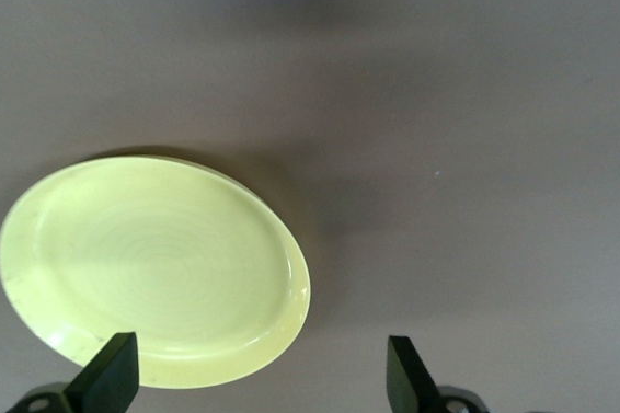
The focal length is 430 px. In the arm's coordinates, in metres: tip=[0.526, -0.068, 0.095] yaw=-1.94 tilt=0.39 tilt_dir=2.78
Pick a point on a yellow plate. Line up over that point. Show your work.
Yellow plate: at (156, 248)
Spot straight below the gripper: (272, 220)
Error right in the picture ≈ -0.072 m
Error up in the picture ≈ -0.025 m
Picture right, in the arm's axes = (cos(yaw), sin(yaw)) = (cos(-1.94), sin(-1.94)) = (-0.361, -0.933)
Picture up, in the arm's axes = (-sin(yaw), cos(yaw)) = (0.933, -0.361)
Move = error right * picture right + error up * picture up = -0.072 * (-0.361, -0.933) + (-0.025) * (0.933, -0.361) = (0.003, 0.076) m
Goal = tip + move = (0.526, -0.068) + (0.003, 0.076) = (0.529, 0.008) m
Length of the move = sqrt(0.003^2 + 0.076^2) = 0.076 m
Lined up before moving (within 0.02 m)? 0.076 >= 0.02, so no
